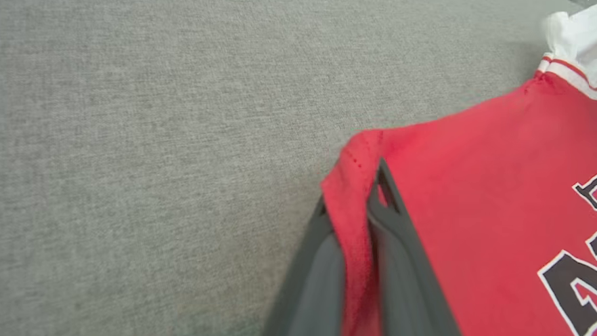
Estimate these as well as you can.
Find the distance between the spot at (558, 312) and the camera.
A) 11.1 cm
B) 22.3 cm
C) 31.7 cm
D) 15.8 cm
D)
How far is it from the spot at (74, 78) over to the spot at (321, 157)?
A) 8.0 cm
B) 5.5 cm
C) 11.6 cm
C)
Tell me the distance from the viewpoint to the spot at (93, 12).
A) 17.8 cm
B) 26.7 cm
A)
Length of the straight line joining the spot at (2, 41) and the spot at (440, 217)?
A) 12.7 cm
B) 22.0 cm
B)
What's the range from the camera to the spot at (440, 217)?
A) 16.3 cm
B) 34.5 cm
A)
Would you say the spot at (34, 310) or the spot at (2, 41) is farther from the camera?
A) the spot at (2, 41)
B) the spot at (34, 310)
A)
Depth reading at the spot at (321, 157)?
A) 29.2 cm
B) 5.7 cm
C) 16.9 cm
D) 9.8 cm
C)
